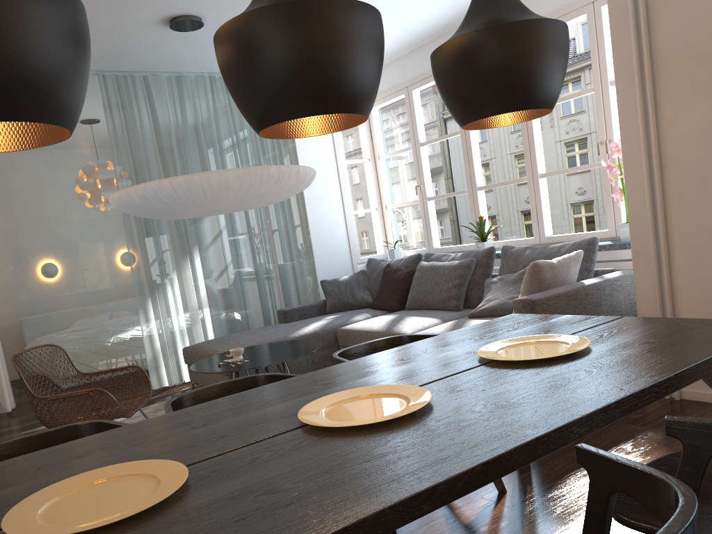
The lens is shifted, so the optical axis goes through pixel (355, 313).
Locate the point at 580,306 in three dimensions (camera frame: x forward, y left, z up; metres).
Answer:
(3.51, -1.28, 0.04)

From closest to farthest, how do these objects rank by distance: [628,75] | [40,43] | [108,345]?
[40,43], [628,75], [108,345]

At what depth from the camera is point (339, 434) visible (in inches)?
57.1

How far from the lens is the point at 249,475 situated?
127 cm

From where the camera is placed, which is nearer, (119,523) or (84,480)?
(119,523)

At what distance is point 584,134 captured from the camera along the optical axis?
194ft

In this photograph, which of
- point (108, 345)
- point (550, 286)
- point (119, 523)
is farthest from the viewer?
point (108, 345)

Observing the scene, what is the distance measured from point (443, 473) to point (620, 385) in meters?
0.61

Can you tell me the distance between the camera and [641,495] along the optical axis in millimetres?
1056

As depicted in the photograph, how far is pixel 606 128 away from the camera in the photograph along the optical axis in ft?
14.4

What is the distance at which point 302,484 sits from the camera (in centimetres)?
118

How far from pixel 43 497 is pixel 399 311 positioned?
4.06 meters

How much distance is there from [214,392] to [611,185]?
136 inches

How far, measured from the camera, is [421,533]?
2.30m

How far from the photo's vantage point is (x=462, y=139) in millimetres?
5548

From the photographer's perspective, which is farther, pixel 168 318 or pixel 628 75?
pixel 168 318

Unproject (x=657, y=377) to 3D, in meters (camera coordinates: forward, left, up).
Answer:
(1.51, -0.74, -0.16)

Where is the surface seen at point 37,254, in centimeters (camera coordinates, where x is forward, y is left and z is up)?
(486, 251, 47)

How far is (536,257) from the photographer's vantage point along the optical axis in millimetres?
4317

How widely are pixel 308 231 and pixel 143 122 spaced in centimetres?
182

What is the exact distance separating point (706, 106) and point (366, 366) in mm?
2164

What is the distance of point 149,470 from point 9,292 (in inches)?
161

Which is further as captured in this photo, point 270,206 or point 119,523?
point 270,206
